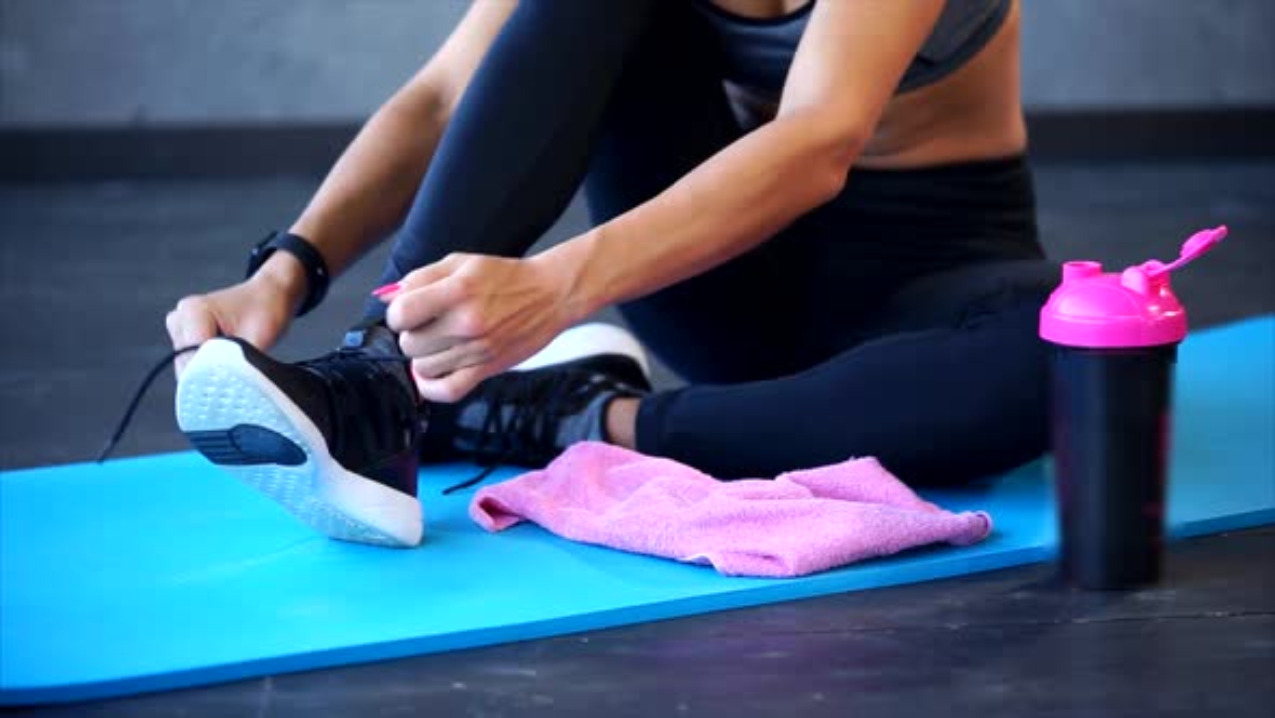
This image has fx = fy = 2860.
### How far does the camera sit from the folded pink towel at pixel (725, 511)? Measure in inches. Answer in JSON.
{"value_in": 80.5}

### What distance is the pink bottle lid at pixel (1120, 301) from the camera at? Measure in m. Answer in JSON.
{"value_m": 1.829}

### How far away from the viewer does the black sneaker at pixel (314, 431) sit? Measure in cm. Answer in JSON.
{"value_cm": 194.7}

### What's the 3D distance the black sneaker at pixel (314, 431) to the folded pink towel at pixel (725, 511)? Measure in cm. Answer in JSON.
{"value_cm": 30.5}

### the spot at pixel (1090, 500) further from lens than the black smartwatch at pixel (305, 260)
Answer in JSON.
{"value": false}

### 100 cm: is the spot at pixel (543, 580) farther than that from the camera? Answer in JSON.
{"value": true}

